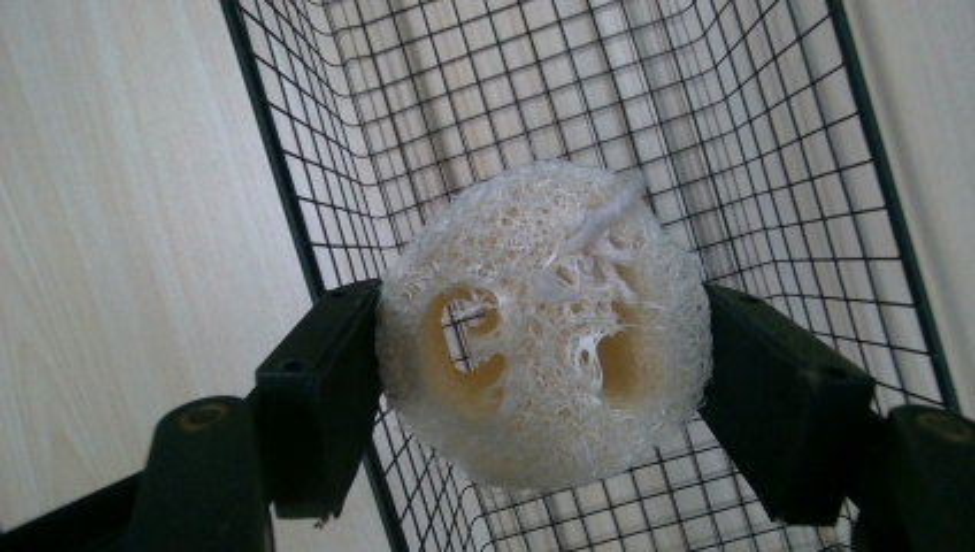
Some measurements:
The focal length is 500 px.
<question>Measured side to side, is the loofah larger than 3 inches? Write 1 for yes and 0 for no.</question>
<answer>0</answer>
<question>Please tell me the depth of the loofah as seen from the camera.</question>
<answer>2.9 inches.</answer>
